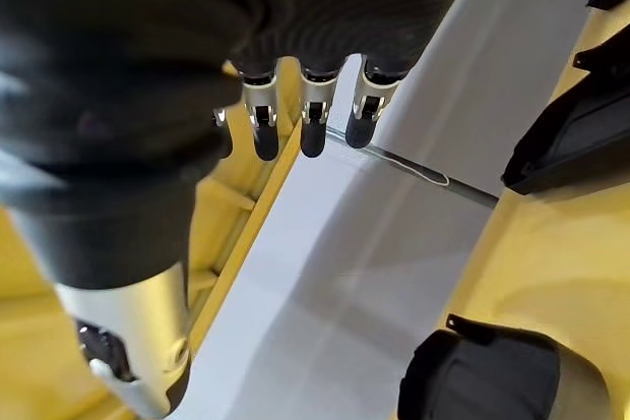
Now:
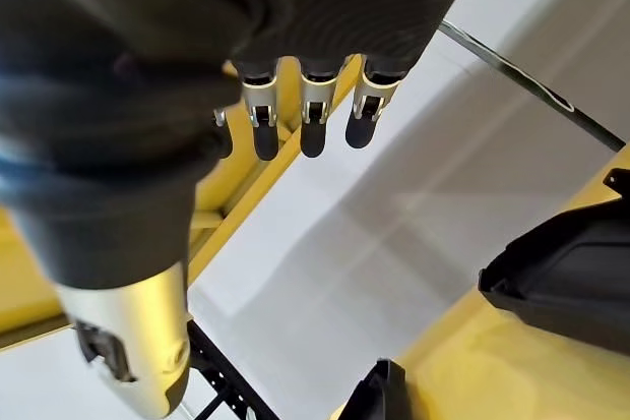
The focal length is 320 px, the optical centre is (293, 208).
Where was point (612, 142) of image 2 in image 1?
[488, 200]
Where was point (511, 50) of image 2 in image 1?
[390, 142]
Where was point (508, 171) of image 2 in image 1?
[417, 239]
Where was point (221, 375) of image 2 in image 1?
out of view
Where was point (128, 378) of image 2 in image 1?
on the gripper
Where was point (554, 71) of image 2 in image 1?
[425, 155]
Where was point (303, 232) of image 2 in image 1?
[263, 333]
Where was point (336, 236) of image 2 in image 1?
[294, 329]
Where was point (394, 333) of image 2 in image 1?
[370, 410]
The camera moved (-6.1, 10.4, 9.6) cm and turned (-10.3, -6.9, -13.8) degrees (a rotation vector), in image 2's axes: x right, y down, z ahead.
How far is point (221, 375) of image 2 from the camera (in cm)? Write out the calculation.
Match in image 1: out of view, so can't triangulate
Depth by eye ≈ 60.3 cm
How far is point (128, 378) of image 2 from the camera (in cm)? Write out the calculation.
Match in image 1: it moves with the camera, so can't triangulate
Depth by eye ≈ 8.3 cm
